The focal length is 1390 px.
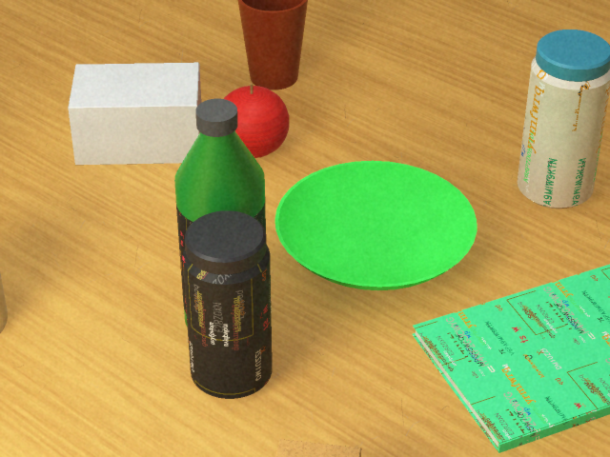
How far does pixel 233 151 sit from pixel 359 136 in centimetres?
33.2

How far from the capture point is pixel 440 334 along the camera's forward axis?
1091 millimetres

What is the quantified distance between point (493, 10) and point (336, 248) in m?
0.444

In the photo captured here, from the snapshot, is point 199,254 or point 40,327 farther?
point 40,327

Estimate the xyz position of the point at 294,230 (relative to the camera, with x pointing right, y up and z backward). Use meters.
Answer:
(-0.009, -0.002, -1.181)

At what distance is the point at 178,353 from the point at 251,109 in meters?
0.267

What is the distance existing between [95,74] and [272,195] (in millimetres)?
202

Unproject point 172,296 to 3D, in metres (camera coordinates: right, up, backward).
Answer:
(-0.108, -0.056, -1.141)

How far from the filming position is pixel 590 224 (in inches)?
47.87

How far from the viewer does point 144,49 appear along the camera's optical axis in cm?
143.9

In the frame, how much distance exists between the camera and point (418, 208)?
121.5 cm

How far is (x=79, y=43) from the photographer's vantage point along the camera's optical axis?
1.449 m

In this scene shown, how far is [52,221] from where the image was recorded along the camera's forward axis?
121.8 centimetres

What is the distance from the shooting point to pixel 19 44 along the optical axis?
4.748ft

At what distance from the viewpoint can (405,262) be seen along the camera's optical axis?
1169mm

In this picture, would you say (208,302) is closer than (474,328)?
Yes

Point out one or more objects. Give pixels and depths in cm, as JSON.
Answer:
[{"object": "jar", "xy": [564, 118], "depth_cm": 116.5}, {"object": "box", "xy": [133, 112], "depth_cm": 124.7}]

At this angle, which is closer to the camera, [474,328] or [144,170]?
[474,328]
